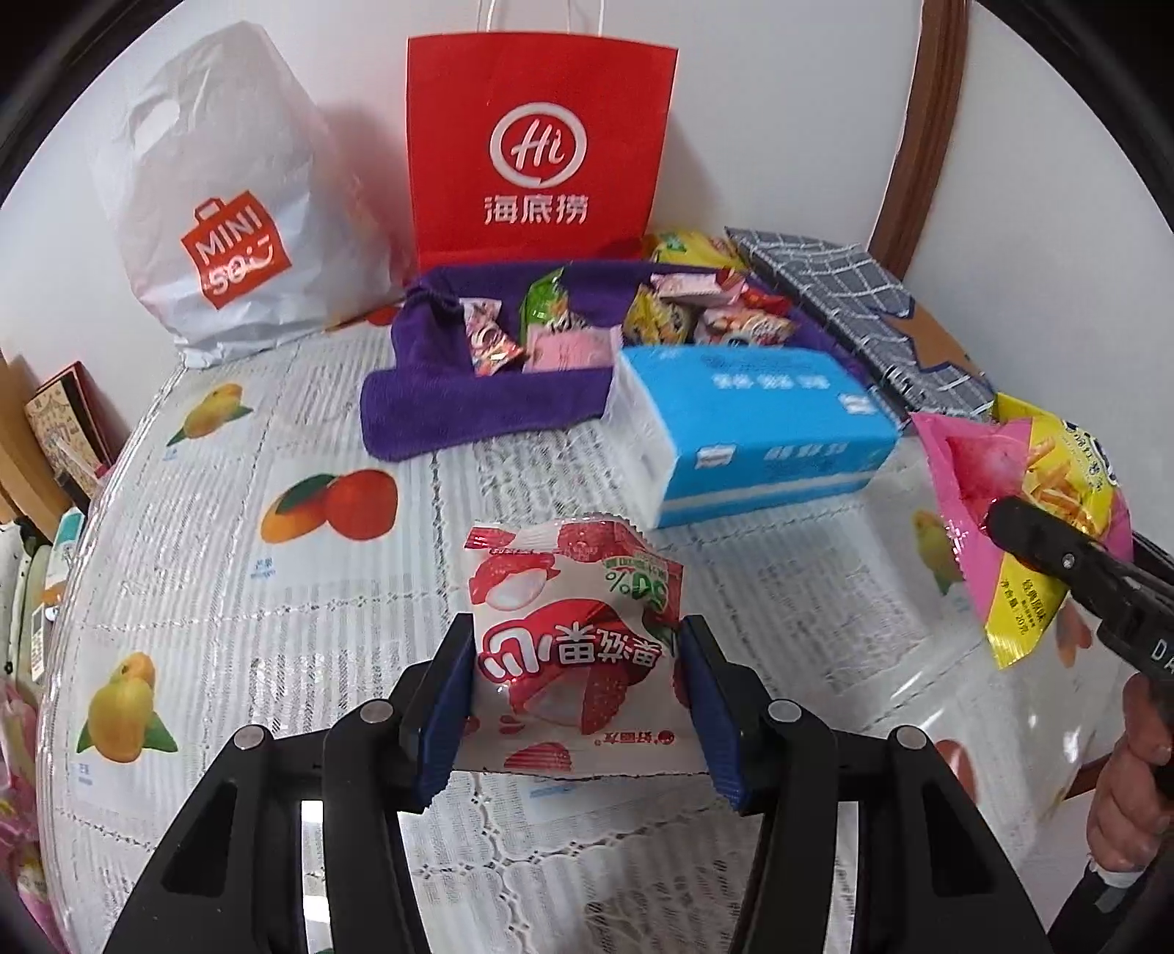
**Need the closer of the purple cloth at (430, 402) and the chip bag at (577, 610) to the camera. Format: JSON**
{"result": "chip bag"}

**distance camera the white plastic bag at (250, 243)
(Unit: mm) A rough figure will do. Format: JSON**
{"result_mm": 250}

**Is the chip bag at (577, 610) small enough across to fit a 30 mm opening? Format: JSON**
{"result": false}

